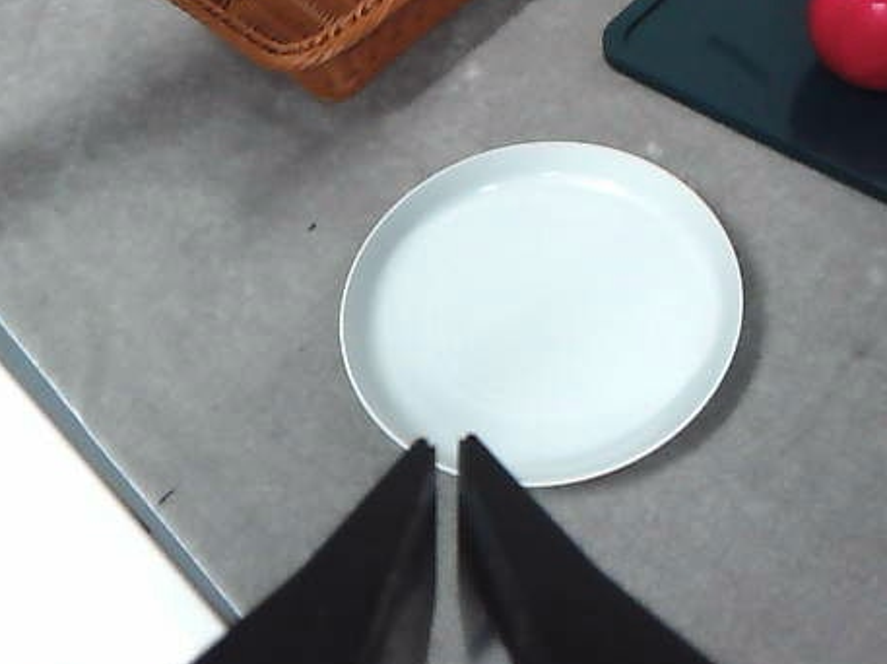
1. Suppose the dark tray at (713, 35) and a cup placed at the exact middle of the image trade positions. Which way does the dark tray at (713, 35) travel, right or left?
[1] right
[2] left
2
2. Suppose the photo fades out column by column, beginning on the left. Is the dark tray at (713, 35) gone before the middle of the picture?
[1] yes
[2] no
2
